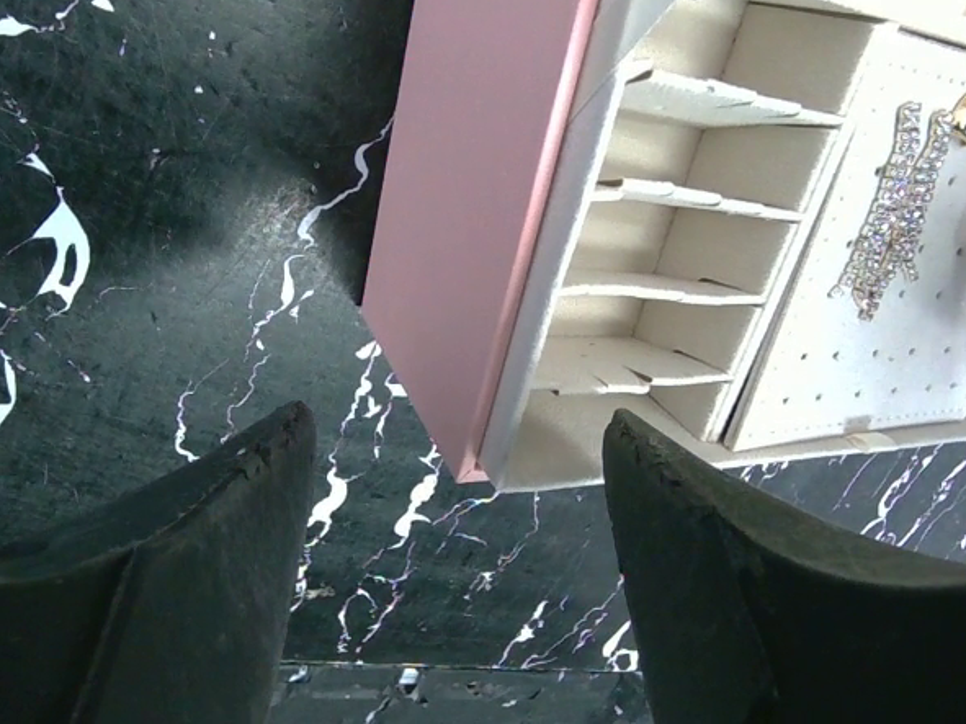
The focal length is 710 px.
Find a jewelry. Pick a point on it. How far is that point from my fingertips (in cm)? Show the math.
Where the fingertips would meet: at (456, 423), depth ~ 14.9 cm
Jewelry: at (891, 229), depth ~ 16.0 cm
Ahead = object depth - fingertip depth = 16.0 - 14.9 = 1.1 cm
Right of the fingertips ~ 9.9 cm
Down from the fingertips ~ -4.3 cm
Straight-line distance = sqrt(ahead**2 + right**2 + down**2) = sqrt(1.1**2 + 9.9**2 + (-4.3)**2) = 10.8 cm
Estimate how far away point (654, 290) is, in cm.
14.3
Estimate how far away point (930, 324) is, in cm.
18.7
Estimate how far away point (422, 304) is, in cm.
16.1
